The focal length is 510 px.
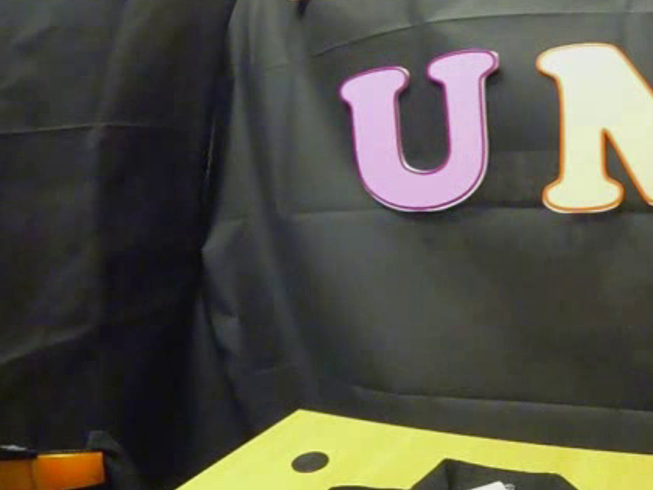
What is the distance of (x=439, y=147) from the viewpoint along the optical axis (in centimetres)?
85.7

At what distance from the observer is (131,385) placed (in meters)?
0.99

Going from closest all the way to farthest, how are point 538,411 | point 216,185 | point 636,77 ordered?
point 636,77
point 538,411
point 216,185

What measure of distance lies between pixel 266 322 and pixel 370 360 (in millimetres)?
302

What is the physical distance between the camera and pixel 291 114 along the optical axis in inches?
42.02

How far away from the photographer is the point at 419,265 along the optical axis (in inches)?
34.84

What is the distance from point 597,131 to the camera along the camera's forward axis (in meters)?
0.68

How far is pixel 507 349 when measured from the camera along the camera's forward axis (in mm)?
789

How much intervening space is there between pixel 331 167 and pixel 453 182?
26.3cm

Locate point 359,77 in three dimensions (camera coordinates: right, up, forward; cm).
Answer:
(3.4, 36.9, 95.8)

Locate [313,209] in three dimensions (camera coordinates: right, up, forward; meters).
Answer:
(-0.029, 0.082, 1.034)

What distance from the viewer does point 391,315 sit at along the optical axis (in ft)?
3.04

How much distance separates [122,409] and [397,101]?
837mm

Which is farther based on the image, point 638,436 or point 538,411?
point 538,411

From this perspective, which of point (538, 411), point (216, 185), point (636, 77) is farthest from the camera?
point (216, 185)

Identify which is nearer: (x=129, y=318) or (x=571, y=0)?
(x=571, y=0)

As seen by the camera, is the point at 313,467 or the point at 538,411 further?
the point at 538,411

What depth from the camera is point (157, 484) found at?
3.218 feet

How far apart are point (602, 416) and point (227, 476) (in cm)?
60.4

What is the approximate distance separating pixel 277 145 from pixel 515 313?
640 millimetres

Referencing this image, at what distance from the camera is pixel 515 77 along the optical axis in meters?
0.77

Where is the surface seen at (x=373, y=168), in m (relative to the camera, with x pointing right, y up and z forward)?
(0.079, 0.158, 0.941)

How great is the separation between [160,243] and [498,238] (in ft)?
2.29
